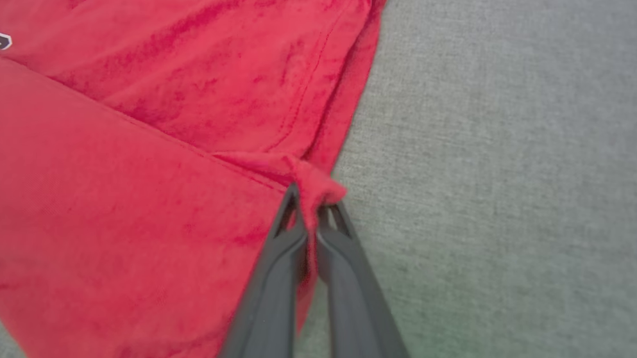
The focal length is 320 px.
Quick check: how far is the surface at column 469, row 143 from the surface at column 288, row 123 in millimeters? Digits only. Answer: 80
Compute the depth of the surface at column 412, row 2 in camera coordinates. Give it in millimeters. Digits only. Answer: 183
What depth would a depth sensor at the camera report for the surface at column 288, row 123 in millimeters? Digits only. Answer: 141
Of the surface at column 50, row 25 and the surface at column 146, row 164, which one is farther from the camera? Answer: surface at column 50, row 25
How far is the surface at column 469, row 143 from where the picture was taken in millimeters? Digits only. Answer: 139
Please report the distance between the lens and the surface at column 568, row 6. Give it in millimeters. Digits only. Answer: 174
What distance is the surface at column 465, row 161 from the camera at in millimeters? Digits only. Answer: 135
Can you estimate how far the surface at column 50, row 25 is from the surface at column 146, row 164 in millimeters? Digits only. Answer: 144
